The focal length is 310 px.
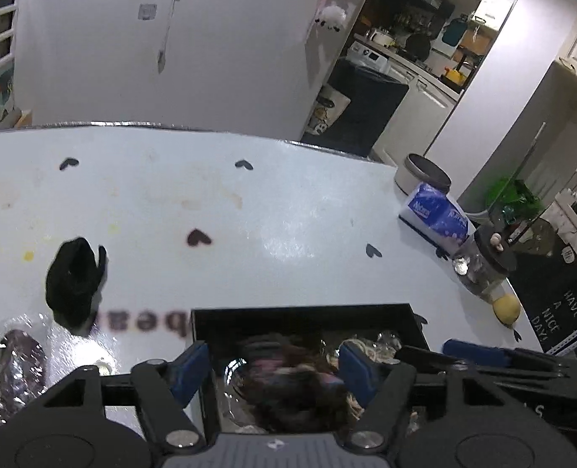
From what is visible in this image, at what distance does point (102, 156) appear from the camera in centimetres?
37.2

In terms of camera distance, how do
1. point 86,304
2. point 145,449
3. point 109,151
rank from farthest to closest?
point 109,151, point 86,304, point 145,449

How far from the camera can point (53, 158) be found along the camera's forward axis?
339 mm

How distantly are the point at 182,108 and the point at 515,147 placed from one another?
1709 millimetres

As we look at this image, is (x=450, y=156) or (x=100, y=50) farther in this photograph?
(x=450, y=156)

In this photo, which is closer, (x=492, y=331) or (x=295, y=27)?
(x=492, y=331)

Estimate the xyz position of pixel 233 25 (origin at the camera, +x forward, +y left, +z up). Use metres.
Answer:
(0.842, 0.165, 0.688)

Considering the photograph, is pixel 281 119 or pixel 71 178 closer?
pixel 71 178

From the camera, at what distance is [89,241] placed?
27.6 centimetres

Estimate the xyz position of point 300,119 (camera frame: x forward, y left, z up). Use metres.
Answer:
(1.184, -0.051, 0.454)

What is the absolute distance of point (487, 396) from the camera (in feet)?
0.22

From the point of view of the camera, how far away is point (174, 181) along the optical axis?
1.254 feet

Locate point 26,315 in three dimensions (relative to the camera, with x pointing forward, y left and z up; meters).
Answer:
(0.196, 0.230, -0.062)

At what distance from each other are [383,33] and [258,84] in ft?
7.17

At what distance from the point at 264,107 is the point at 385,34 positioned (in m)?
2.11

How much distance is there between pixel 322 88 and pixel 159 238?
1076mm

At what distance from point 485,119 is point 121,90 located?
1788mm

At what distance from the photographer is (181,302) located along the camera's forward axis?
268 mm

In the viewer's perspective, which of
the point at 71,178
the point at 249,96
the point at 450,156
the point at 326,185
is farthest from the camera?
the point at 450,156

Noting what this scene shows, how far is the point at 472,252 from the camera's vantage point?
44.1 centimetres

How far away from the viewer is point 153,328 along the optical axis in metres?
0.24

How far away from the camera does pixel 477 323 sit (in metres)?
0.40

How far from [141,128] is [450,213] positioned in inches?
20.63
